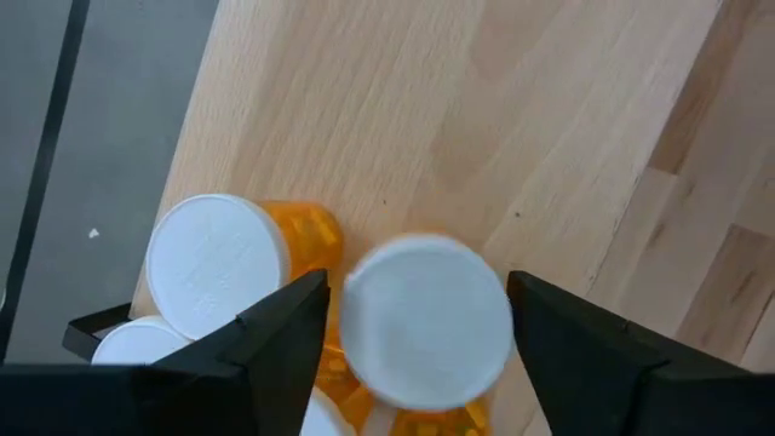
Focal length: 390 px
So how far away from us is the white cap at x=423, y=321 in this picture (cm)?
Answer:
9.1 cm.
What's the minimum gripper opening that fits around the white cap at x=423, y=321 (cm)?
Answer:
4.0 cm.
